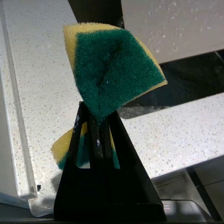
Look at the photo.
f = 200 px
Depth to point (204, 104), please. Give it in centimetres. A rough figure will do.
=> 37
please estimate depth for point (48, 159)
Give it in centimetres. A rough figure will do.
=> 30
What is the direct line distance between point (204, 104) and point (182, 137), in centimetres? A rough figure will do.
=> 8
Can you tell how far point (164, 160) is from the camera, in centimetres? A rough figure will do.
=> 32
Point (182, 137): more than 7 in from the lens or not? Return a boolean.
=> True
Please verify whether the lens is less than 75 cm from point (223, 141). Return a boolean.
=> True
